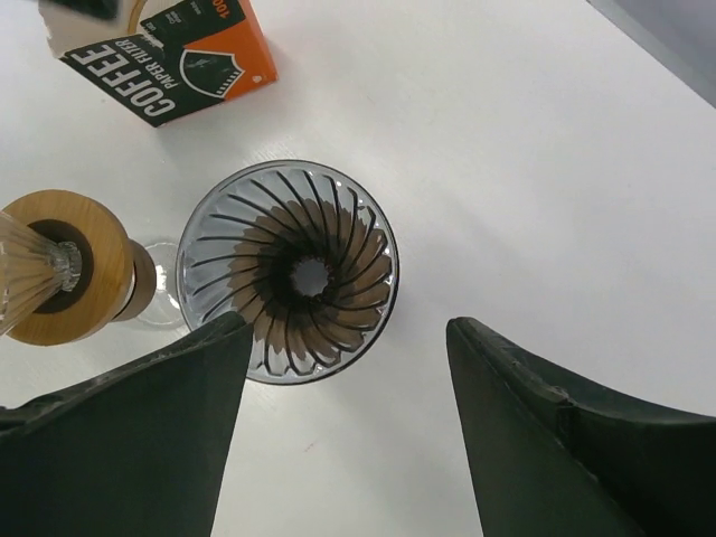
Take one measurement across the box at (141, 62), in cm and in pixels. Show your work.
Physical size: about 16.1 cm
Endpoints: (69, 65), (272, 59)
Apparent size = sqrt((272 - 69)^2 + (65 - 59)^2) = 203 px
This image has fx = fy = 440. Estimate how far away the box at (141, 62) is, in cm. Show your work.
Distance from the camera = focal length * physical size / apparent size = 440 * 16.1 / 203 = 34.9 cm
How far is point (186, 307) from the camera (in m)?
0.214
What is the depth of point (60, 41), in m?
0.303
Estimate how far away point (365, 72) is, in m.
0.425
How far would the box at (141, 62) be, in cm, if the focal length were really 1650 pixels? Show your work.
Distance from the camera = focal length * physical size / apparent size = 1650 * 16.1 / 203 = 130.9 cm
